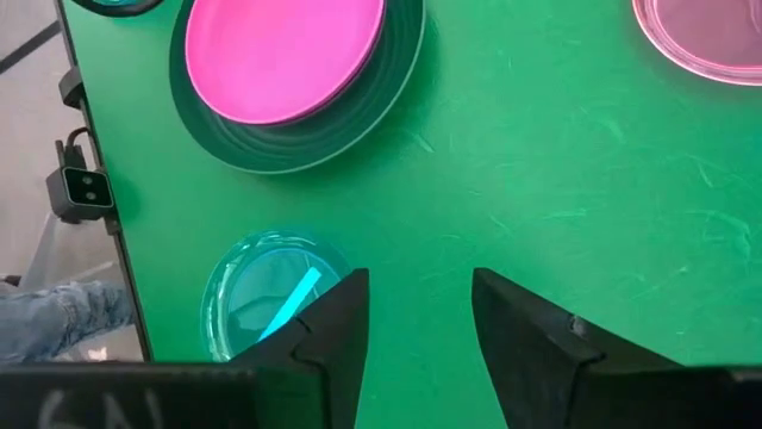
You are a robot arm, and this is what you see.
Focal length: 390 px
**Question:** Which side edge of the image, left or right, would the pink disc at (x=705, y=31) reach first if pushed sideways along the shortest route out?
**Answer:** right

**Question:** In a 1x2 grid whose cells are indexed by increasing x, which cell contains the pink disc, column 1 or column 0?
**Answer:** column 1

